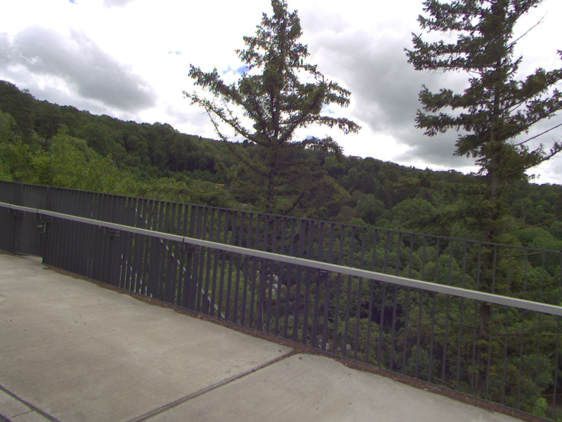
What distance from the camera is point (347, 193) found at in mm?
14954

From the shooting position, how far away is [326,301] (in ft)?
53.0

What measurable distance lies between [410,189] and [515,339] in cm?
514

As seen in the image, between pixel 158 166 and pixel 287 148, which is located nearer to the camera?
pixel 287 148

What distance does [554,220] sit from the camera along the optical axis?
310 inches

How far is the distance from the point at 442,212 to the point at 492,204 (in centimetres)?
183

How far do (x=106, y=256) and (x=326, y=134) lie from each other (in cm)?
1090

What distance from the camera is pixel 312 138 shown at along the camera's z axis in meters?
15.6

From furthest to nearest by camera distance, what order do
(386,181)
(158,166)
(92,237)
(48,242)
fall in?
(158,166) → (386,181) → (48,242) → (92,237)

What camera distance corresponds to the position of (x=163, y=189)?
12.4m

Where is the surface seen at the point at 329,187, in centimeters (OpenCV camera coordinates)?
(191, -87, 1651)

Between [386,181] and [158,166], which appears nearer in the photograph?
[386,181]

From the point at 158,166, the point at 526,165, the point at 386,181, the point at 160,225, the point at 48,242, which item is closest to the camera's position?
the point at 160,225

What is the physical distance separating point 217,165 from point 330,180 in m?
4.31

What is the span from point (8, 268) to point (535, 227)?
9617 mm

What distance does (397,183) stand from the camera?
13964 millimetres

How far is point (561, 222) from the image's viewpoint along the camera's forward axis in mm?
7713

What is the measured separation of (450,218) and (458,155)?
251 cm

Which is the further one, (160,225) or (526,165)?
(526,165)

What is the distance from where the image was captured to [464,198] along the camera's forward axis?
1033 centimetres

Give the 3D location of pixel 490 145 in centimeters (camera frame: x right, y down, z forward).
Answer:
(501, -151, 1006)

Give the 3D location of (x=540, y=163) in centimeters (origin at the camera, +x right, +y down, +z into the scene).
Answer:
(618, -109, 997)

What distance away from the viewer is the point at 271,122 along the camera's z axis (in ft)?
47.3
